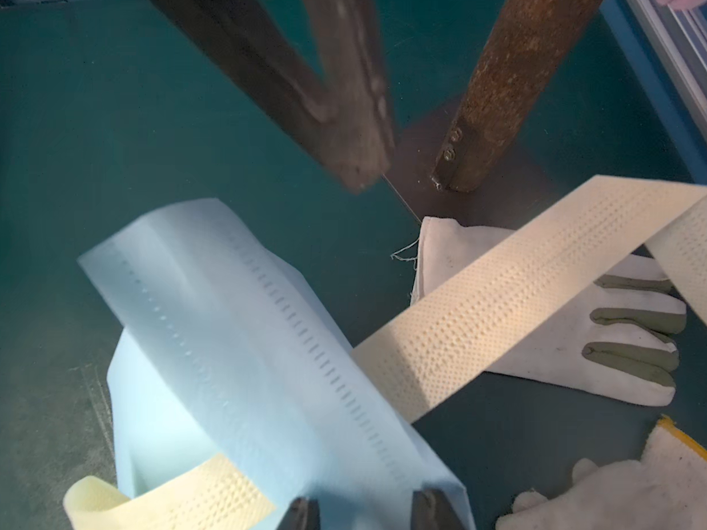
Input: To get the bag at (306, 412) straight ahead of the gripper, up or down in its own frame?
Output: up
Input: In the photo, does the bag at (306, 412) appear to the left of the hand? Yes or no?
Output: yes
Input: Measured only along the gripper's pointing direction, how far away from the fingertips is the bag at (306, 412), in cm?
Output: 0.8 centimeters
